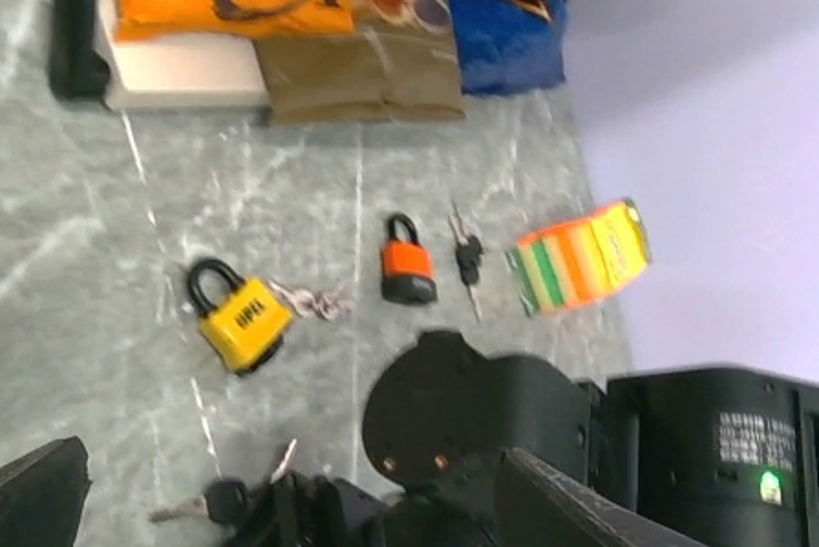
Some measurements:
**Question:** How much is the width of the yellow padlock at column 247, row 324?
**Answer:** roughly 47 millimetres

**Question:** dist the yellow padlock at column 247, row 324 to the orange padlock at column 410, row 286?
**Answer:** roughly 165 millimetres

**Question:** Say the depth of the orange padlock at column 410, row 286.
**Answer:** roughly 535 millimetres

**Question:** How far does the yellow padlock at column 247, row 324 extend at its longest?
**Answer:** roughly 69 millimetres

